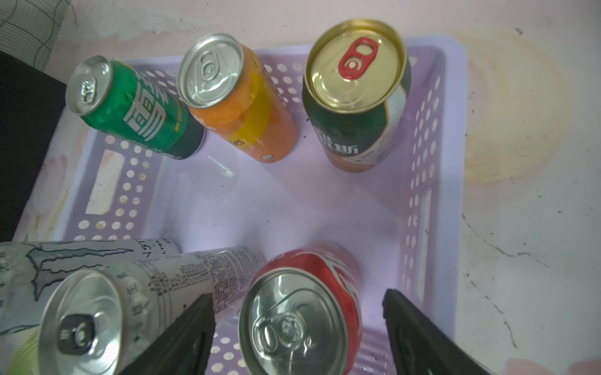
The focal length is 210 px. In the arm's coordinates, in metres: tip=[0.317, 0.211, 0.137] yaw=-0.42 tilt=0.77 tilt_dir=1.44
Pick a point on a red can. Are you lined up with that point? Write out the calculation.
Red can: pixel (302, 312)
Going straight down, the gripper lands at: (300, 302)
Gap right in the image ≈ 0.001 m
Gap up in the image ≈ -0.004 m
Image right, in the arm's axes = (cos(yaw), sin(yaw)) = (cos(-0.42), sin(-0.42)) = (0.913, -0.408)
Image up, in the arm's axes = (-sin(yaw), cos(yaw)) = (0.408, 0.913)
Move = gap right * image right + gap up * image up = 0.001 * (0.913, -0.408) + (-0.004) * (0.408, 0.913) = (-0.001, -0.004) m
Target = tip + move = (0.317, 0.211) + (-0.001, -0.004) = (0.316, 0.207) m
Length of the move = sqrt((-0.001)^2 + (-0.004)^2) = 0.004 m
Lined up (within 0.02 m)? 0.004 < 0.02, so yes
